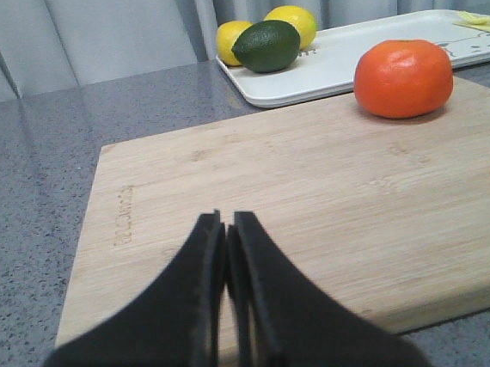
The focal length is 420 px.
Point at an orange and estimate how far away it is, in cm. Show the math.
Position in the image: (403, 76)
Endpoints: (403, 40), (403, 117)
Size in pixels = 117 - 40 = 77 px
Actual size ≈ 5.7 cm
Distance = focal length · actual size / size in pixels = 420 · 5.7 / 77 = 31.1 cm
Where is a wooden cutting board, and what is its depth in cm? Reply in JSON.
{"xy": [382, 207], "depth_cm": 22.6}
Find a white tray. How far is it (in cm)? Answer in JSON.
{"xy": [321, 72], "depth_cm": 50.9}
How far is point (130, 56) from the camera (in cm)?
65.7
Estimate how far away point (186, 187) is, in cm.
27.9
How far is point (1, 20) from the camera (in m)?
0.59
